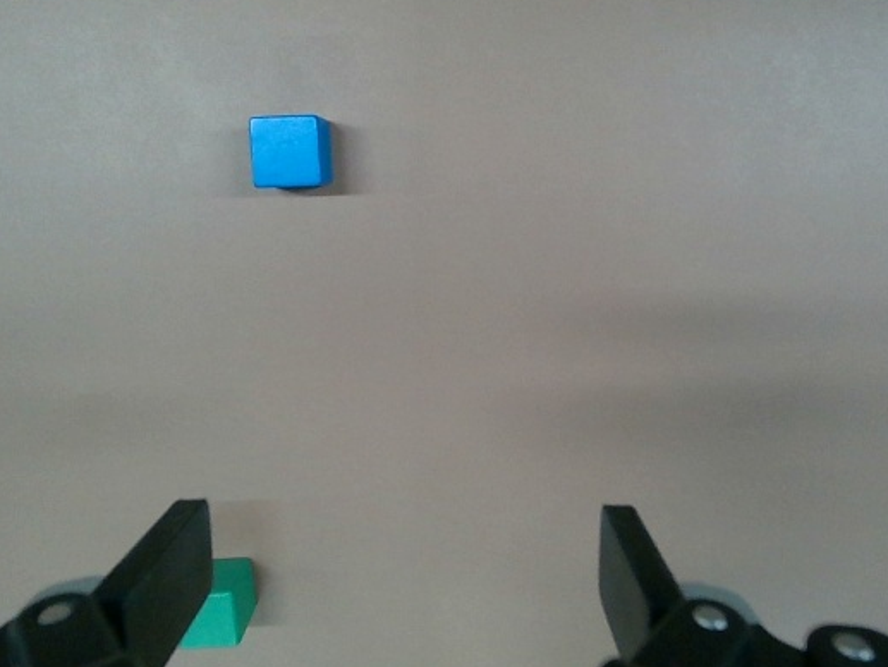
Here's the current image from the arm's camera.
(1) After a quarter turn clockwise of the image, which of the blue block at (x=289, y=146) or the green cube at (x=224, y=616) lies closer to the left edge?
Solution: The green cube.
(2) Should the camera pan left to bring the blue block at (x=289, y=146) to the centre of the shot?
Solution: Yes.
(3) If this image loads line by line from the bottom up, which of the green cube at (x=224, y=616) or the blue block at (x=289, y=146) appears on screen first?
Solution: The green cube.
